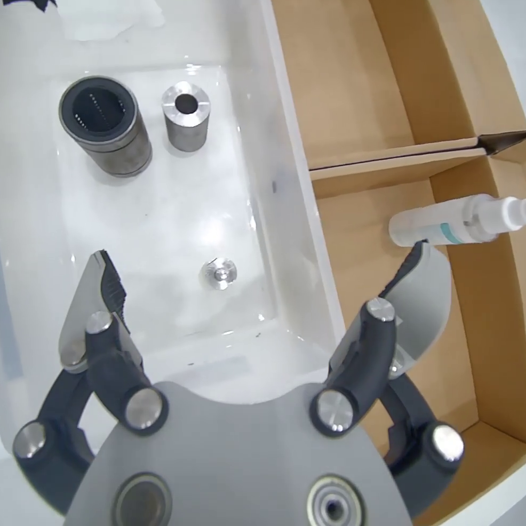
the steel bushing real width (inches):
1.4
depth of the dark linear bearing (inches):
8.1
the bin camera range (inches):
7.0
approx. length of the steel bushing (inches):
2.3
